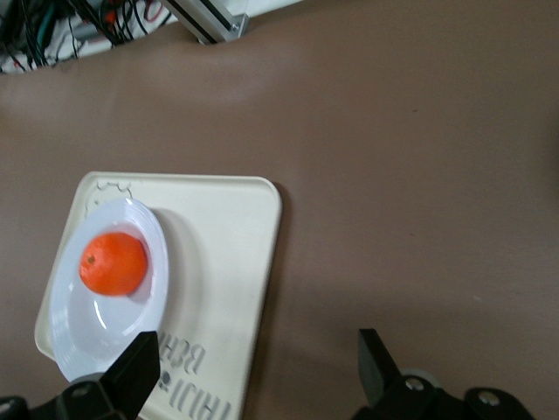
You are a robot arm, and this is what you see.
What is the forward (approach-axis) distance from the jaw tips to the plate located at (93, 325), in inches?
about 10.4 inches
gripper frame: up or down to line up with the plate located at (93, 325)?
down
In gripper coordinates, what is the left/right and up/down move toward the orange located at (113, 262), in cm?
17.2 centimetres left, 2.1 centimetres down
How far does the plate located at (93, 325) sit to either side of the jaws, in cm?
23.3 centimetres left
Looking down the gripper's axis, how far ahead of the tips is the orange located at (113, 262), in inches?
about 8.1 inches
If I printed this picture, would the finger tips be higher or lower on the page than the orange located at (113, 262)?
lower
